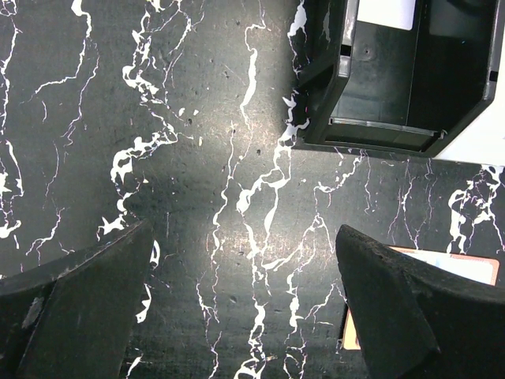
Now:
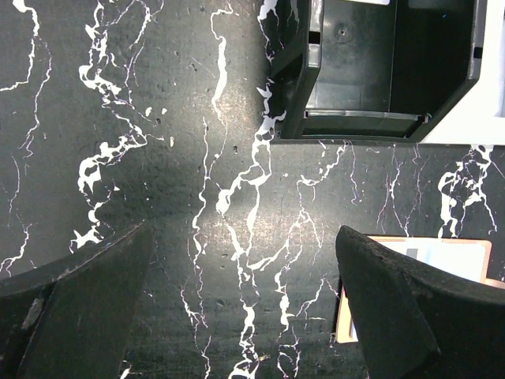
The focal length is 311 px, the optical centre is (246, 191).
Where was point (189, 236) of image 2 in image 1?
[209, 231]
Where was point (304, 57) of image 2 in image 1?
[334, 67]
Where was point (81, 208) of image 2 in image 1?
[111, 196]
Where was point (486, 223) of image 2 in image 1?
[494, 243]
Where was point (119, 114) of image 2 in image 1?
[154, 112]
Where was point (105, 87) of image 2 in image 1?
[144, 86]
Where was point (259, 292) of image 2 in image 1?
[271, 292]
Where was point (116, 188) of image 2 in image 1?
[145, 180]
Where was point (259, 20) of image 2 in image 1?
[289, 36]
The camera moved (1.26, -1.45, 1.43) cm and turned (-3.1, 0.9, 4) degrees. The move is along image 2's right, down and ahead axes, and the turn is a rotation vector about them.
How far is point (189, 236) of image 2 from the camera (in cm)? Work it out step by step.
Same point in image 1: (209, 231)
Lens distortion: small
Corrected for the turn = (209, 231) rotated by (3.1, -0.9, -4) degrees = (207, 217)
Shift in y = 217 - 236 = -19 px
Pixels from centre = 217 - 191 = 26 px
Depth = (focal length * move down - pixels from centre * move ahead) / shift = (311 * (-1.45) - 26 * 1.43) / (-19) = (-450.95 - 37.18) / (-19) = -488.13 / (-19) = 25.7 cm
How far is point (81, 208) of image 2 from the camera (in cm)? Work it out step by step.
Same point in image 1: (111, 196)
Lens distortion: small
Corrected for the turn = (111, 196) rotated by (3.1, -0.9, -4) degrees = (105, 189)
Shift in x = 105 - 81 = 24 px
Pixels from centre = 105 - 246 = -141 px
Depth = (focal length * move right - pixels from centre * move ahead) / shift = (311 * 1.26 - (-141) * 1.43) / 24 = (391.86 - (-201.63)) / 24 = 593.49 / 24 = 24.7 cm
